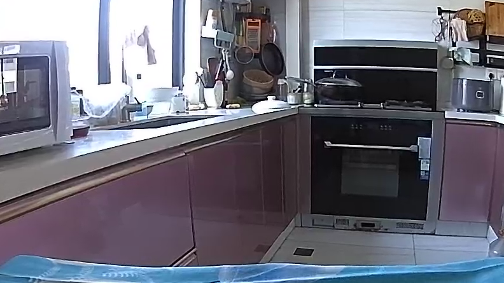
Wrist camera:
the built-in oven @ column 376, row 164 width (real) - 2.7 ft
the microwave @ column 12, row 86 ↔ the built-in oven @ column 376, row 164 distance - 6.7 ft
